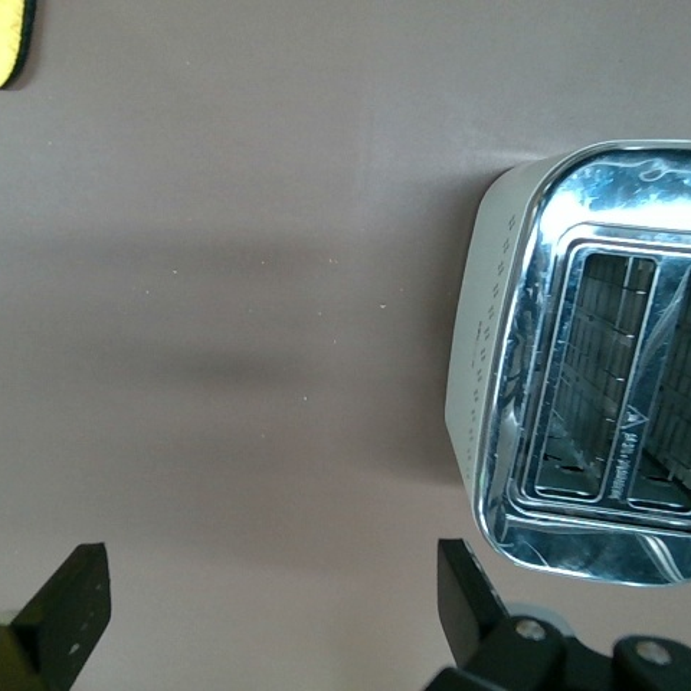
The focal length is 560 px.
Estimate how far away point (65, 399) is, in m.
0.541
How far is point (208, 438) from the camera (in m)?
0.533
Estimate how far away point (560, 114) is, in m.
0.430
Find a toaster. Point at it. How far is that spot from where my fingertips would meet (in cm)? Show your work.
Where the fingertips would meet: pixel (273, 550), depth ≈ 16.4 cm
Toaster: pixel (605, 409), depth ≈ 31.4 cm
Ahead = object depth − fingertip depth = 31.4 − 16.4 = 15.0 cm
Right of the fingertips ≈ 17.8 cm
Down from the fingertips ≈ -2.5 cm
Total distance = √(ahead² + right² + down²) = √(15.0² + 17.8² + (-2.5)²) = 23.4 cm
